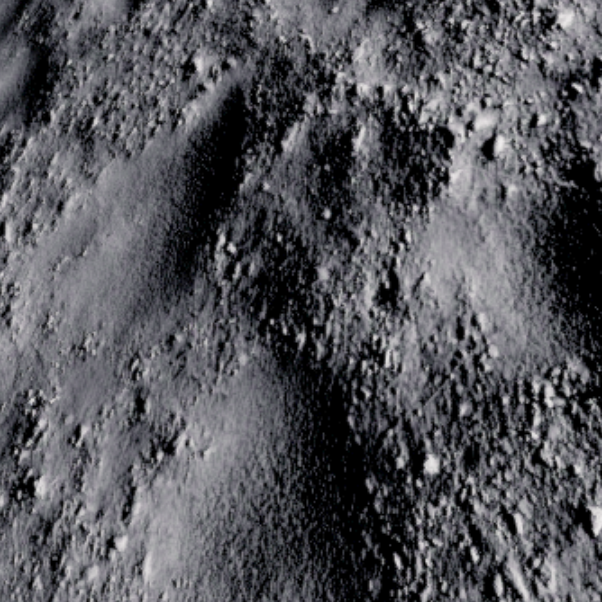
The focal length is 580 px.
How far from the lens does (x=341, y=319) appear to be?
2.29 metres

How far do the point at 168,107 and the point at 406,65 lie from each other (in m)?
1.61

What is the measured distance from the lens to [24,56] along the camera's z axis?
4999mm

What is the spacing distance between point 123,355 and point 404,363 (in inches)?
56.9

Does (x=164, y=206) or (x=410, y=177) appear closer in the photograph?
(x=410, y=177)

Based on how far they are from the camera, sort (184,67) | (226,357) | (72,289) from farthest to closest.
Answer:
(184,67) > (72,289) > (226,357)

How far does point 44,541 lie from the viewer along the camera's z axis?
2773 mm

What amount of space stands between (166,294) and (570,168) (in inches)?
75.5

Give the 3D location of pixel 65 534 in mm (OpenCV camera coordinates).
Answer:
(-916, 906, 2718)

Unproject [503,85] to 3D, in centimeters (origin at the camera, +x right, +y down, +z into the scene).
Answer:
(85, -90, 221)

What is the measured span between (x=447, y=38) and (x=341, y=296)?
1308mm

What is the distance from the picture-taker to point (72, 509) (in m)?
2.75

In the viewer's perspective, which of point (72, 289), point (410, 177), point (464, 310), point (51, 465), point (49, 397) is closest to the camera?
point (464, 310)

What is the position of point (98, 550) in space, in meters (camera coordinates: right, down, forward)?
(-0.75, 0.93, 2.59)

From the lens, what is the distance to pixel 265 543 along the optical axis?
2.17 metres

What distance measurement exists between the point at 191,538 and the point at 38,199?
2515 mm

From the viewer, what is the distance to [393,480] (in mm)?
1970

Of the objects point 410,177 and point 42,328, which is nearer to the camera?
point 410,177

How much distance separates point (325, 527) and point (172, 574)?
2.10 ft

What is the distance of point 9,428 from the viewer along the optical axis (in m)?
3.19

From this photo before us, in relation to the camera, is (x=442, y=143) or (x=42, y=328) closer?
(x=442, y=143)

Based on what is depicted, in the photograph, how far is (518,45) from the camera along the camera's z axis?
2.24 metres

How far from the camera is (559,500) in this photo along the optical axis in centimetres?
167
